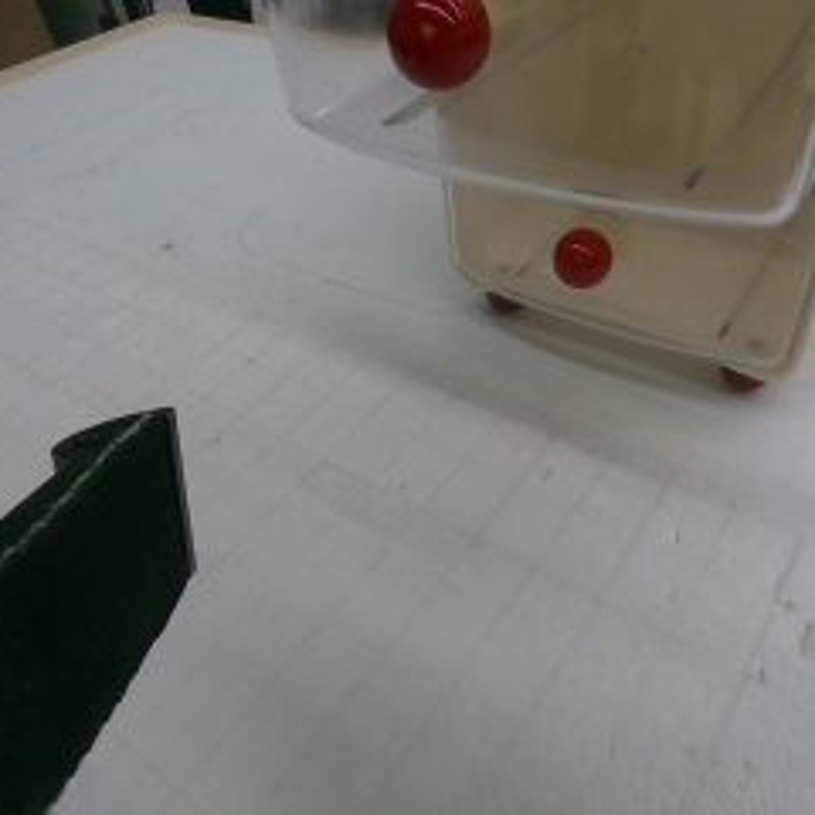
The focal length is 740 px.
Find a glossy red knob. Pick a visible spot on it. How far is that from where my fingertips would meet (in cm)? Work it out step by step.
Where the fingertips would meet: at (509, 450), depth ≈ 11.2 cm
Glossy red knob: at (443, 42), depth ≈ 12.1 cm
Ahead = object depth - fingertip depth = 12.1 - 11.2 = 0.9 cm
Right of the fingertips ≈ -1.0 cm
Down from the fingertips ≈ -6.7 cm
Straight-line distance = sqrt(ahead^2 + right^2 + down^2) = sqrt(0.9^2 + (-1.0)^2 + (-6.7)^2) = 6.8 cm
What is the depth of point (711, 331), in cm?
23.0
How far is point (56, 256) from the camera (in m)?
0.35
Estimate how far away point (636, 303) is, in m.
0.24
